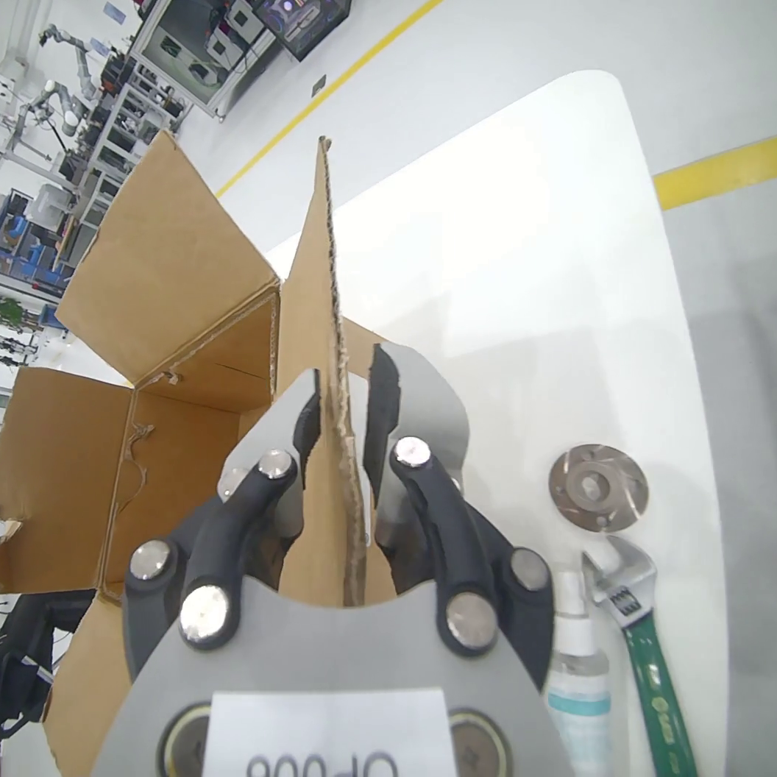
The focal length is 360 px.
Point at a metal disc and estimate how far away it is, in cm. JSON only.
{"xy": [599, 485], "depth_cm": 22.0}
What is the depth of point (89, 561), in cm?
34.5
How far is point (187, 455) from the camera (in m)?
0.433
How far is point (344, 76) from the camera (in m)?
1.826
